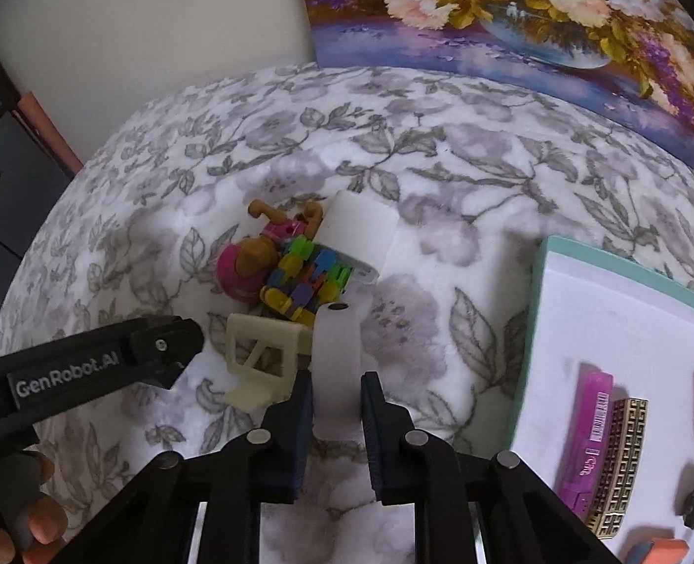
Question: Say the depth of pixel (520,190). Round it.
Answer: 0.20 m

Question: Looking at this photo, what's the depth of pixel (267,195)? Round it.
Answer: 0.24 m

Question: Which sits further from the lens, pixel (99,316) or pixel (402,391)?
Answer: pixel (99,316)

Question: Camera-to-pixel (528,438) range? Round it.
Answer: 0.12 m

